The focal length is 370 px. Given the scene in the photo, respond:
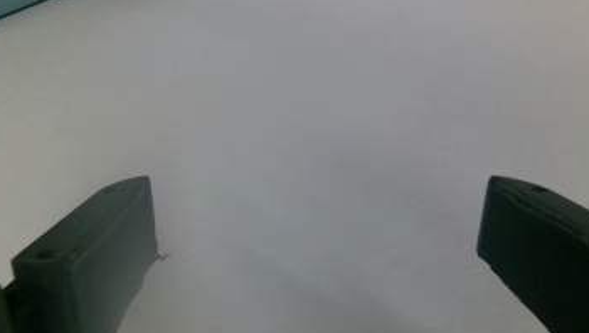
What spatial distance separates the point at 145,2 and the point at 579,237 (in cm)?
34.1

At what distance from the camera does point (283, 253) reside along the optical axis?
0.153 metres

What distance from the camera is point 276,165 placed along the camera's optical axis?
0.604 feet

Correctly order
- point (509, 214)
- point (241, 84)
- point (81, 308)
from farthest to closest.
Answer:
1. point (241, 84)
2. point (509, 214)
3. point (81, 308)

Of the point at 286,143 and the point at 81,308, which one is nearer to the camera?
the point at 81,308

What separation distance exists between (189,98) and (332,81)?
0.089m

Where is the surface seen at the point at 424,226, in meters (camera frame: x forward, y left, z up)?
(0.160, -0.056, -0.026)

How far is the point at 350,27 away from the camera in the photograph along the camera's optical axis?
27.1 centimetres

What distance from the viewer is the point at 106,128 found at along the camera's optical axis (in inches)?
8.09

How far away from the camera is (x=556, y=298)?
0.240 ft

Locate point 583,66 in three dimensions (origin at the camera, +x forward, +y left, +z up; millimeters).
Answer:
(232, -179, 62)

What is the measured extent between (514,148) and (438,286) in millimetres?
91

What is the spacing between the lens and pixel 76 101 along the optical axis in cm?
22.2

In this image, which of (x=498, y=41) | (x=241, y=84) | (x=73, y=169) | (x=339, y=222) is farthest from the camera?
(x=498, y=41)

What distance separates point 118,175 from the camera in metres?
0.182

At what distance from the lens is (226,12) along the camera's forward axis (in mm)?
294

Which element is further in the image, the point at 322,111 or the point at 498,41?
the point at 498,41

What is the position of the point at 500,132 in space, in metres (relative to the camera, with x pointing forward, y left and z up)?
(0.196, -0.109, 0.018)

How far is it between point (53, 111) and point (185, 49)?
95mm

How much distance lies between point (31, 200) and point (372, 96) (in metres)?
0.190

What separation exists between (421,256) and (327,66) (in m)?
0.139

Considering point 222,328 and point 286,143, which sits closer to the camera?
point 222,328

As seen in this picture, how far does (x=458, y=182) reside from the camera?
175 millimetres
